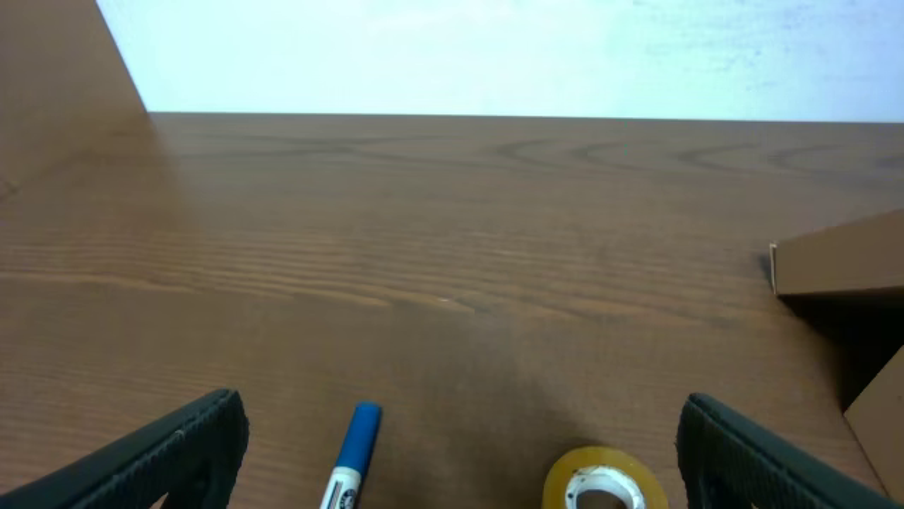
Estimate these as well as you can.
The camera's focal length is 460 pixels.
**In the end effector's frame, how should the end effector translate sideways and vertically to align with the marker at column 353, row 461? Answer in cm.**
5.1cm to the left; 12.3cm down

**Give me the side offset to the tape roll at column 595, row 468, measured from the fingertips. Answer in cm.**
6.8cm to the right

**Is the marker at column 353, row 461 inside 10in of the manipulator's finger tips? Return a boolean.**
True

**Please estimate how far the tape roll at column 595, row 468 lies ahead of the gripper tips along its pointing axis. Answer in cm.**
8.1cm

